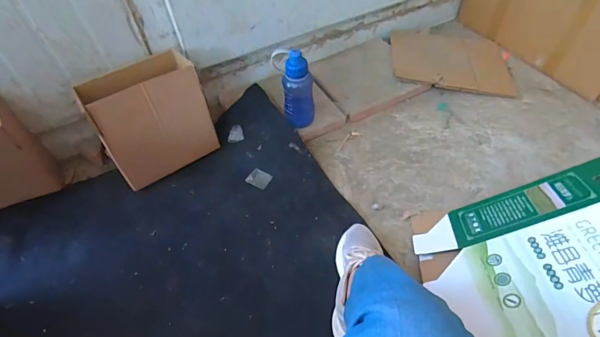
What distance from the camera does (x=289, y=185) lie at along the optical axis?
3.011 ft

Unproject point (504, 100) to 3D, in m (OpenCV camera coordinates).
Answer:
(0.607, -0.202, 1.072)

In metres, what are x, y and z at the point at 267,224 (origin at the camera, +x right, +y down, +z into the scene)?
(-0.076, 0.132, 0.854)

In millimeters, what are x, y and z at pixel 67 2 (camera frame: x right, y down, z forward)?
(-487, -349, 755)

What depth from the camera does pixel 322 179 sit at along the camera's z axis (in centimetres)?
92.4

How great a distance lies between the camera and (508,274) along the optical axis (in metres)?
0.651

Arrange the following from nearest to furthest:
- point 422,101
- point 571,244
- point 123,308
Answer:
point 571,244, point 123,308, point 422,101

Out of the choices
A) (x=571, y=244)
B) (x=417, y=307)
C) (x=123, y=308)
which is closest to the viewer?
(x=417, y=307)

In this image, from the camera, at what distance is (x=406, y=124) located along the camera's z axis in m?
1.045

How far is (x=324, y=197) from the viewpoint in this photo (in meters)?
0.898

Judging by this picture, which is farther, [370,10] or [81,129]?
[370,10]

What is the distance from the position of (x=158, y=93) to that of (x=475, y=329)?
802 mm

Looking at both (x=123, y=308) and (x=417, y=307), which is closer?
(x=417, y=307)

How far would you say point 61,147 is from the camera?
38.89 inches

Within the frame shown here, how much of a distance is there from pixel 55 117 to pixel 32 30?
23.5 centimetres

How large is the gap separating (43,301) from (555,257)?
98.9cm

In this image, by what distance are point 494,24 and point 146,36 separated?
108.8 centimetres

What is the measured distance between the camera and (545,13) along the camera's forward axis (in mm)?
1055

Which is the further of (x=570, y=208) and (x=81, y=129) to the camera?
(x=81, y=129)

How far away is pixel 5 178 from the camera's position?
2.673 feet

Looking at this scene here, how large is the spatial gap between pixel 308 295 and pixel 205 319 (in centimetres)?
21.5

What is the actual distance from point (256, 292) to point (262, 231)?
0.464 feet

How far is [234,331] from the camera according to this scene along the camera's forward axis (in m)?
0.712
